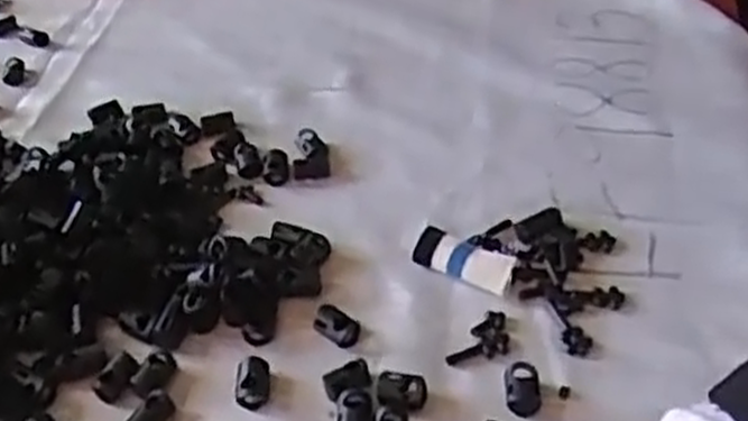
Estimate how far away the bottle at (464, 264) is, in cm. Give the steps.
Edges: (416, 241), (511, 278)
Physical span ≈ 4.7 cm
Span in the image = √((511 - 416)² + (278 - 241)²) = 102 px
Focal length ≈ 880 px
Depth = focal length × physical span / span in the image = 880 × 4.7 / 102 = 40.5 cm
